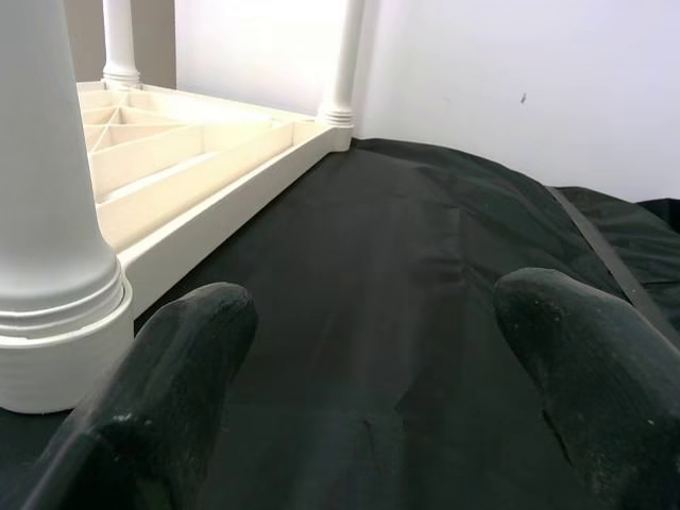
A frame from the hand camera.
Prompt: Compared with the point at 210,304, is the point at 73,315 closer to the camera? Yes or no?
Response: No.

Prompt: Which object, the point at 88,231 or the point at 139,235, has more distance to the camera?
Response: point at 139,235

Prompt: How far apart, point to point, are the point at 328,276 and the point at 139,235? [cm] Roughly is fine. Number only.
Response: 12

